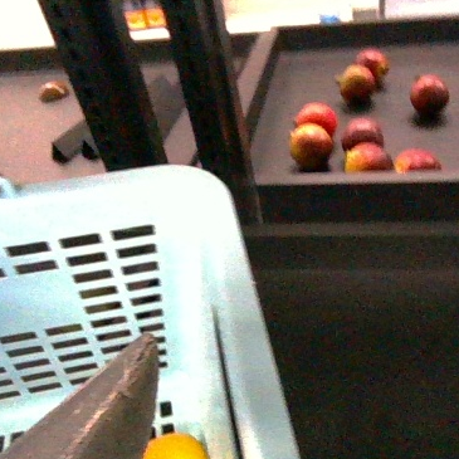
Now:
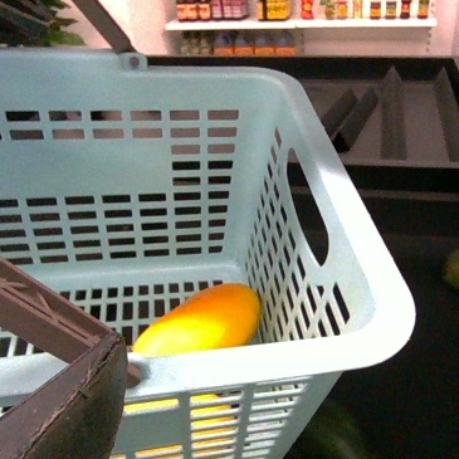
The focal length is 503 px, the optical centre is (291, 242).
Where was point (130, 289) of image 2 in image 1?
hidden
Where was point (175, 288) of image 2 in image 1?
hidden
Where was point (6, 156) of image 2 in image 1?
out of view
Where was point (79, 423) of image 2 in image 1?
on the gripper
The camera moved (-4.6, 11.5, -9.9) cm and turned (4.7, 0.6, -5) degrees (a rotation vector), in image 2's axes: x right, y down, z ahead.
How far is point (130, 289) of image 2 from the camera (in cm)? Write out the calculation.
Match in image 1: hidden, so can't triangulate
Estimated depth ≈ 46.7 cm
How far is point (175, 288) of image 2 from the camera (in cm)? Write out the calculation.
Match in image 1: hidden, so can't triangulate
Estimated depth ≈ 47.2 cm
